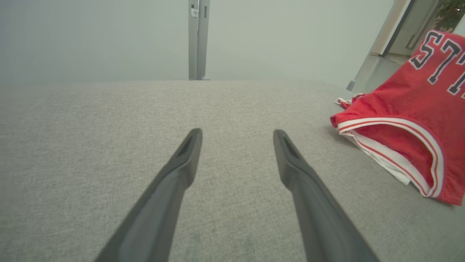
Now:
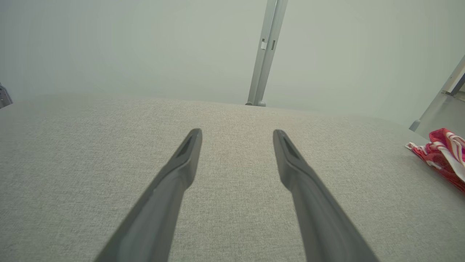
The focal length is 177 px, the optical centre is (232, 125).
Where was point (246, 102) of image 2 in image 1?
[188, 79]
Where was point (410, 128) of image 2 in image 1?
[347, 88]
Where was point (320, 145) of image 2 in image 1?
[250, 110]
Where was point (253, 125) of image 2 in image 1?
[176, 99]
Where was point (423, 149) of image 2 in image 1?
[350, 104]
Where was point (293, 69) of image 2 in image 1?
[232, 38]
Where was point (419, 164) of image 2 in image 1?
hidden
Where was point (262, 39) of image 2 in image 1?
[191, 5]
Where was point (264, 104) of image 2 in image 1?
[208, 79]
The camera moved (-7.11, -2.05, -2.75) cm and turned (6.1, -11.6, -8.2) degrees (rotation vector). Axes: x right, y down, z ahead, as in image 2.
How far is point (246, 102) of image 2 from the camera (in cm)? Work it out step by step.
Match in image 1: (188, 79)
Lens distortion: small
Without the rotation = (188, 79) rotated by (-6.1, 11.6, 8.2) degrees = (230, 97)
Shift in x = 230 - 246 = -16 px
Pixels from centre = 230 - 232 = -2 px
Depth = (focal length * move right - pixels from centre * move ahead) / shift = (177 * (-7.11) - (-2) * (-2.75)) / (-16) = (-1258.47 - 5.5) / (-16) = -1263.97 / (-16) = 79.0 cm
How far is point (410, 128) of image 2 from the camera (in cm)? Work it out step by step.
Match in image 1: (347, 88)
Lens distortion: too large to triangulate
Depth ≈ 99.3 cm
